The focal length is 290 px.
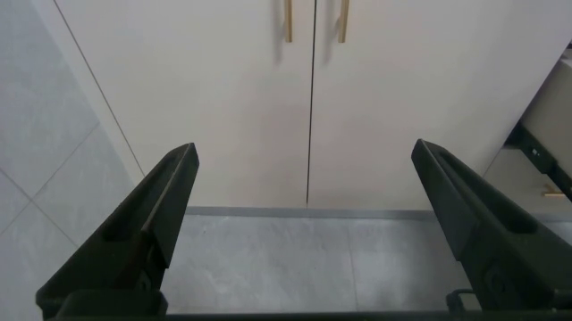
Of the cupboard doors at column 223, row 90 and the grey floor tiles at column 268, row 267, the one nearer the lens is the cupboard doors.
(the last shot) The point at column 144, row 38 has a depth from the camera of 48.9cm.
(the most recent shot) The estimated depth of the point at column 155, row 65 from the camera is 52.3cm.
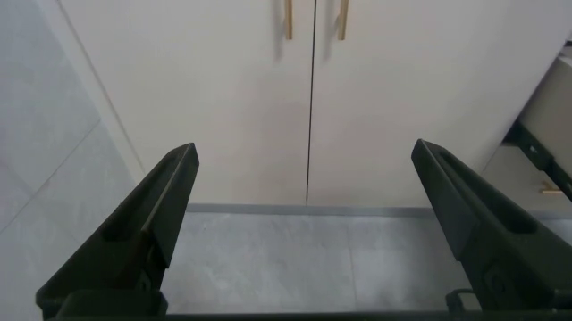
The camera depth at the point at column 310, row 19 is 46.4cm.
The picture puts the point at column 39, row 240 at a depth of 48.2cm.
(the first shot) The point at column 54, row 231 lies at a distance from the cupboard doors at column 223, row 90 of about 39.2cm.
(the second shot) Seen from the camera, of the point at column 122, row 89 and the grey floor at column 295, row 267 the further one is the grey floor at column 295, row 267.
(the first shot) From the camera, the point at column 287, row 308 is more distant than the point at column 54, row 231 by 22.3cm.
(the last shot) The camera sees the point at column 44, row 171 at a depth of 48.8cm.
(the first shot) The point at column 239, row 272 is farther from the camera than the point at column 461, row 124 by 22.0cm.
